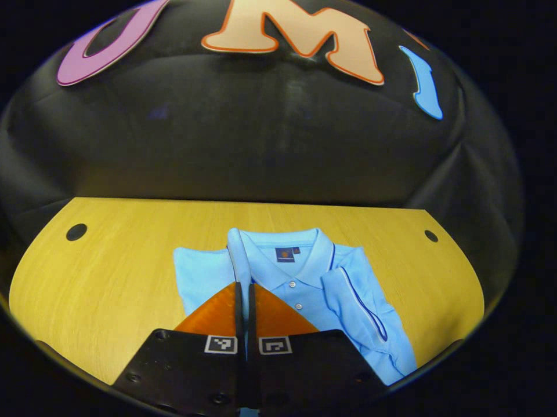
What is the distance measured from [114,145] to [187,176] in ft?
0.52

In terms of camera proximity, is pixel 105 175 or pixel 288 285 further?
pixel 105 175

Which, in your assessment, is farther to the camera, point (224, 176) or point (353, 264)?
point (224, 176)

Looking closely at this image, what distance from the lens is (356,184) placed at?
37.9 cm

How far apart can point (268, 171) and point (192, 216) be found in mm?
161

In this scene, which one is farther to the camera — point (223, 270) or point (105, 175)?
point (105, 175)

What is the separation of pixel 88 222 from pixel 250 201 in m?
0.34

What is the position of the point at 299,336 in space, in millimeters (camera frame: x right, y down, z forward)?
(13, 66, 65)

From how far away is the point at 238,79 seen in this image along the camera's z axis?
0.20m

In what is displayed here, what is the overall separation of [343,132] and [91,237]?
1.620 ft

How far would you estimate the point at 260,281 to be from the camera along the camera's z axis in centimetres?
20.4

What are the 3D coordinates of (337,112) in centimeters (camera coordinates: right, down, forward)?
(10.9, -18.5, 27.0)

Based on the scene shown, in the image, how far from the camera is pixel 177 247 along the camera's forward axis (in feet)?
0.75

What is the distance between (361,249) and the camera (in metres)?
0.26

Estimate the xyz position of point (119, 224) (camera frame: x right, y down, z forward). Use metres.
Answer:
(-0.274, 0.031, 0.234)

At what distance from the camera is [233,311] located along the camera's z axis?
0.304 ft

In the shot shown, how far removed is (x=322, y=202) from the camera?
39.5 centimetres

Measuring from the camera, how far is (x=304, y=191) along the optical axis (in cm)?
36.6

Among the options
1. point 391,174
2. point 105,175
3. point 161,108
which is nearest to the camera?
point 161,108

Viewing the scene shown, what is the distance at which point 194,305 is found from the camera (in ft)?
0.51

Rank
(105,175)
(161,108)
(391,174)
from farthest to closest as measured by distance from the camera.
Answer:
(391,174)
(105,175)
(161,108)

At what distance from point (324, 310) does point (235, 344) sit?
161 millimetres

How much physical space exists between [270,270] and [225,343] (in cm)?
16.6
